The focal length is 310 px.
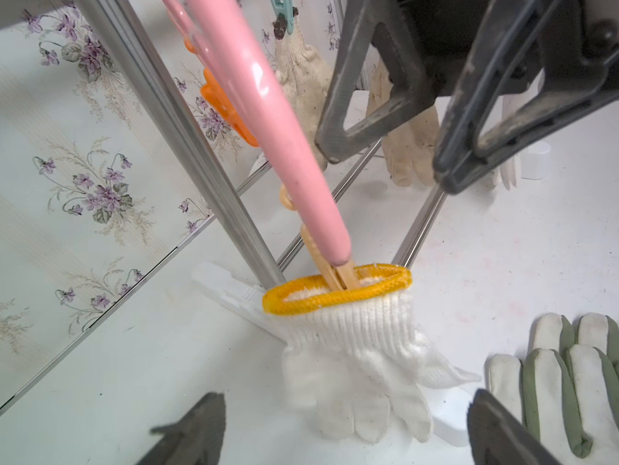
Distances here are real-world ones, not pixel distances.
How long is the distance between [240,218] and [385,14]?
0.167 m

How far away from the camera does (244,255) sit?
0.271 meters

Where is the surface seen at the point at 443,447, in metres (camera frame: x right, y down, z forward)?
(0.120, 0.178, 0.262)

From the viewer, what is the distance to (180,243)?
0.635 meters

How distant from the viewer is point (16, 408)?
0.460m

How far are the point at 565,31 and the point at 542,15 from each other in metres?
0.020

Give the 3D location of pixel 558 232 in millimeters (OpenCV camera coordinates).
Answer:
(318, 1, 357)

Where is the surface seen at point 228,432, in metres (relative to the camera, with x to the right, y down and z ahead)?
(-0.082, 0.196, 0.339)

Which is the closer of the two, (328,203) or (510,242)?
(328,203)

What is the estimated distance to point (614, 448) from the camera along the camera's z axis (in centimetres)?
20.8

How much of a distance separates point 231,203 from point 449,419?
0.773 ft

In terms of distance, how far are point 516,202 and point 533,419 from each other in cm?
27.8

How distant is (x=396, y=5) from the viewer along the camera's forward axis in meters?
0.135

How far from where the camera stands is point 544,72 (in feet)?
0.318

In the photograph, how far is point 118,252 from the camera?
564 mm

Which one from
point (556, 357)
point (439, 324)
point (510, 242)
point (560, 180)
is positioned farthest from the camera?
point (560, 180)

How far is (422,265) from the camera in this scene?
1.291ft

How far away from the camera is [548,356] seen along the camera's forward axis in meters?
0.257

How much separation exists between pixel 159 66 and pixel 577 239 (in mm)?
453

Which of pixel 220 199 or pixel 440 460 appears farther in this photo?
pixel 440 460

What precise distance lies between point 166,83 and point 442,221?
37.3 cm

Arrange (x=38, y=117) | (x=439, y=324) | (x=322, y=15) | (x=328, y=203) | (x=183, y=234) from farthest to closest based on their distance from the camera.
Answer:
(x=322, y=15), (x=183, y=234), (x=38, y=117), (x=439, y=324), (x=328, y=203)

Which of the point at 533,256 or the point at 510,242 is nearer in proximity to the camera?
the point at 533,256
